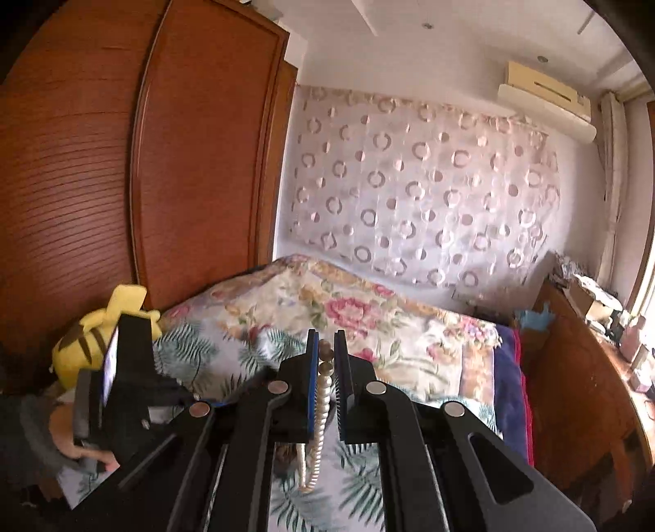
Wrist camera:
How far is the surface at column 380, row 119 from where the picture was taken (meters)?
The surface at column 380, row 119 sits about 1.714 meters away.
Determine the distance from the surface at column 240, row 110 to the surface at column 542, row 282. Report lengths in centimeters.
About 237.9 centimeters, straight-line.
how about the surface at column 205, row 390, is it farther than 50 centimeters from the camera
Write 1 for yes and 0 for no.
0
